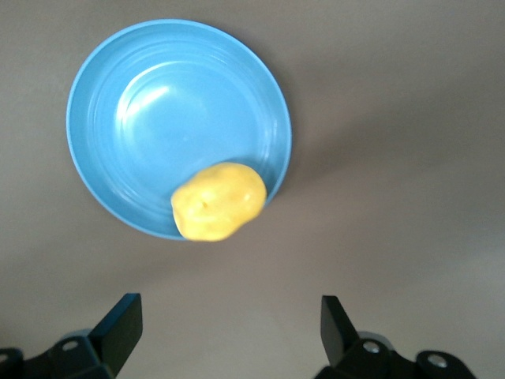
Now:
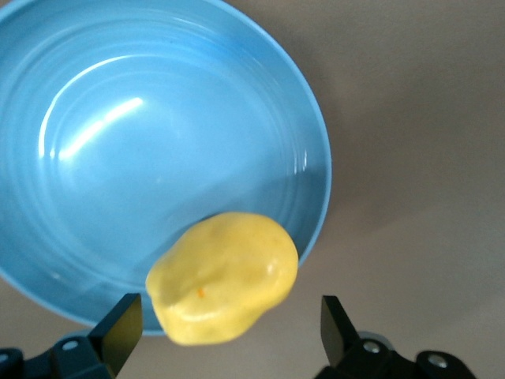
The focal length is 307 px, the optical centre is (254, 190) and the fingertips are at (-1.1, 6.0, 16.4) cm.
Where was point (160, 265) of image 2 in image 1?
[181, 188]
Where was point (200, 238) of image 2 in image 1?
[207, 174]
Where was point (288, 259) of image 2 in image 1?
[258, 189]
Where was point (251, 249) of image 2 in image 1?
[236, 181]
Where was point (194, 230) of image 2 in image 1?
[203, 170]
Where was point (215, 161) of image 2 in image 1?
[220, 130]
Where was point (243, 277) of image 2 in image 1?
[231, 197]
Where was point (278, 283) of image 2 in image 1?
[252, 203]
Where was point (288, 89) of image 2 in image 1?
[269, 90]
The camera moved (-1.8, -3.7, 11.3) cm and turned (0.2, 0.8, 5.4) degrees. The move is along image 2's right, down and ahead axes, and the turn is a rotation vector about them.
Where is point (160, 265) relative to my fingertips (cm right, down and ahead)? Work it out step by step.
Same point in image 1: (181, 188)
Lens distortion: small
With the camera's turn undone = (181, 188) rotated by (-0.2, -0.8, -5.4) degrees = (177, 196)
Parallax in y = 196 - 265 = -69 px
Pixels from centre = 196 - 190 = 6 px
Depth = (focal length * move down - pixels from centre * move ahead) / parallax = (307 * (-3.7) - 6 * 11.3) / (-69) = (-1135.9 - 67.8) / (-69) = -1203.7 / (-69) = 17.4 cm
Right of the camera = (x - centre x) * depth / focal length = (160 - 254) * 17.4 / 307 = -5.3 cm
Down from the camera = (y - centre y) * depth / focal length = (265 - 190) * 17.4 / 307 = 4.3 cm
Offset = (right, down, depth) - fingertips = (-5.3, 4.3, 17.4) - (-1.1, 6.0, 16.4) = (-4.2, -1.7, 1.0) cm
Is that point where the fingertips would close? maybe
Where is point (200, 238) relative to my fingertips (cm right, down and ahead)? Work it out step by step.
Same point in image 1: (207, 174)
Lens distortion: small
With the camera's turn undone = (207, 174) rotated by (-0.2, -0.8, -5.4) degrees = (201, 180)
Parallax in y = 180 - 238 = -58 px
Pixels from centre = 180 - 190 = -10 px
Depth = (focal length * move down - pixels from centre * move ahead) / parallax = (307 * (-3.7) - (-10) * 11.3) / (-58) = (-1135.9 - (-113)) / (-58) = -1022.9 / (-58) = 17.6 cm
Right of the camera = (x - centre x) * depth / focal length = (200 - 254) * 17.6 / 307 = -3.1 cm
Down from the camera = (y - centre y) * depth / focal length = (238 - 190) * 17.6 / 307 = 2.8 cm
Offset = (right, down, depth) - fingertips = (-3.1, 2.8, 17.6) - (-1.1, 6.0, 16.4) = (-2.0, -3.2, 1.2) cm
Is that point where the fingertips would close? no
